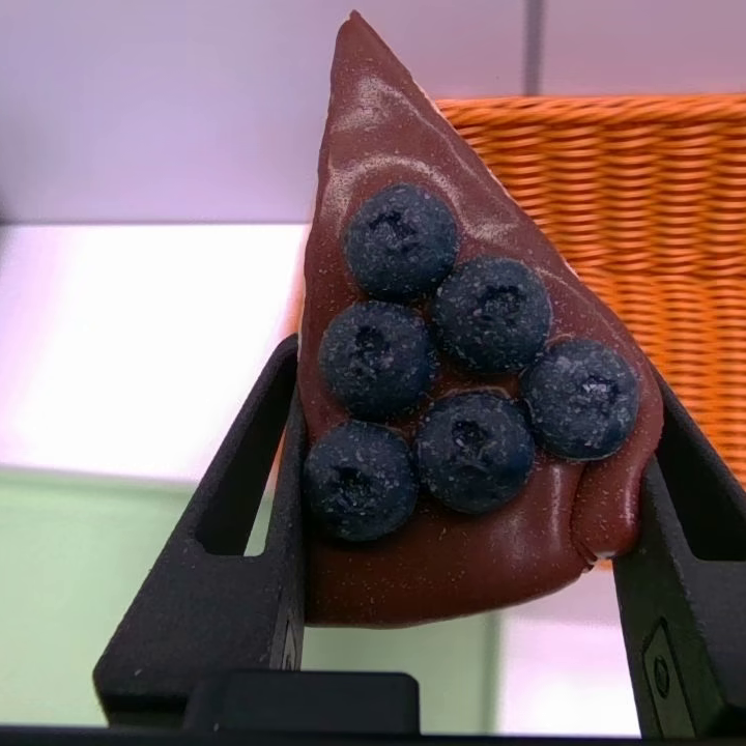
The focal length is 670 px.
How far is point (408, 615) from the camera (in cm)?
9.8
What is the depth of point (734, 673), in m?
0.07
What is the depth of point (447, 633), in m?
0.28
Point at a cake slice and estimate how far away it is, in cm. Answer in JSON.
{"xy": [480, 395], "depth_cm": 9.1}
